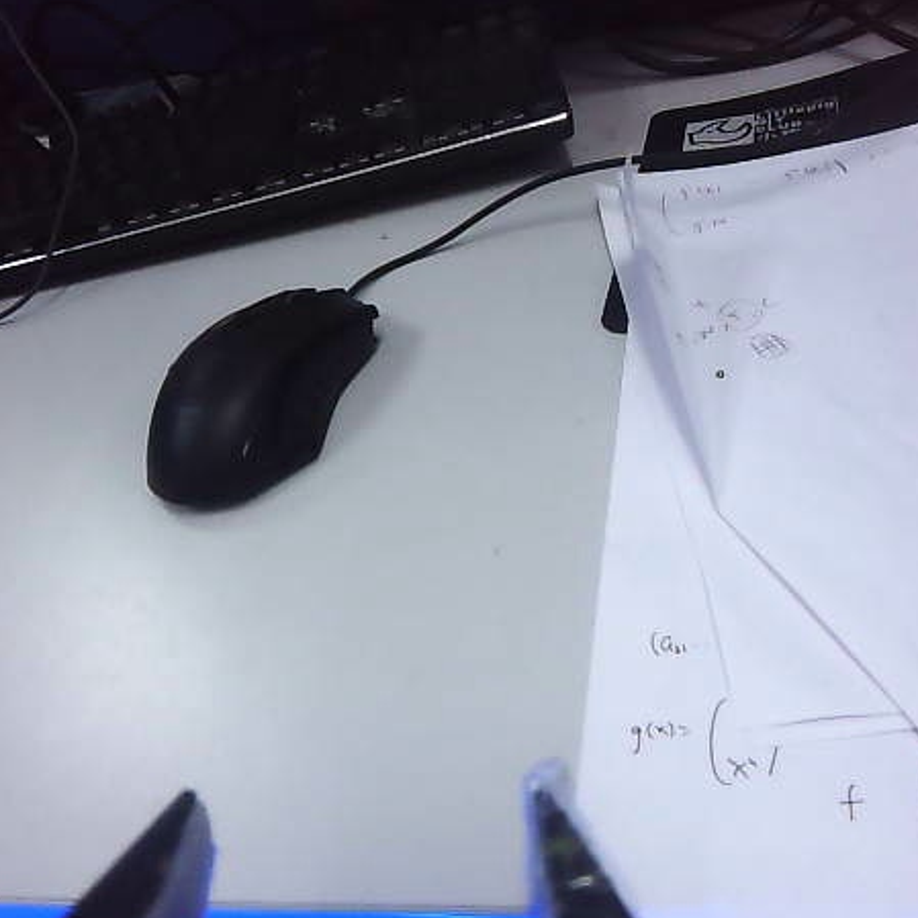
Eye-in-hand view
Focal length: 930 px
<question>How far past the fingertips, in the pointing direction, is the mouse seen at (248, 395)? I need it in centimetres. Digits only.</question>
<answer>22.8</answer>
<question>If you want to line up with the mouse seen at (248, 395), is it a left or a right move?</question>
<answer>left</answer>
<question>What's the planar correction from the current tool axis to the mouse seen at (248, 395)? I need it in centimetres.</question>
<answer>left by 6.9 / down by 7.7</answer>
